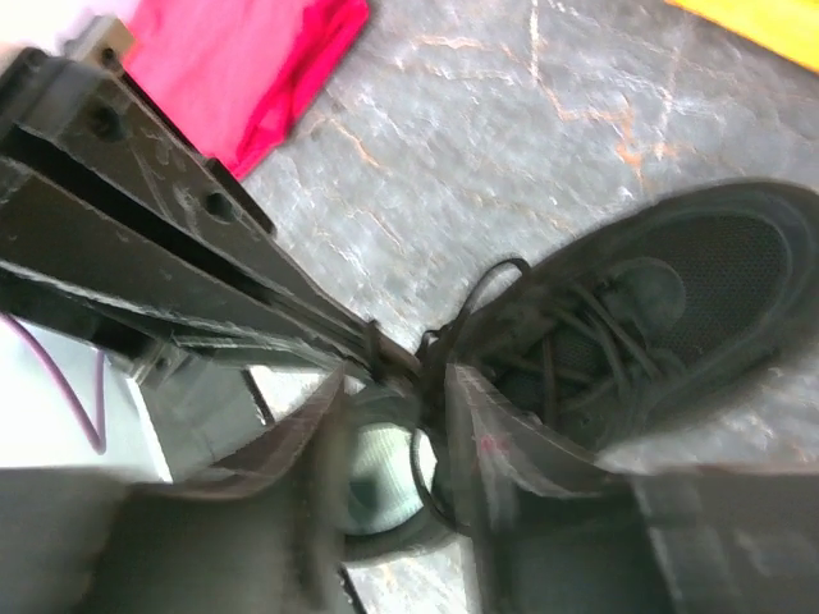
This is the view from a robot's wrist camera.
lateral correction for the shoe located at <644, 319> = right
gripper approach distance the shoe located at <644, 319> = 38 mm
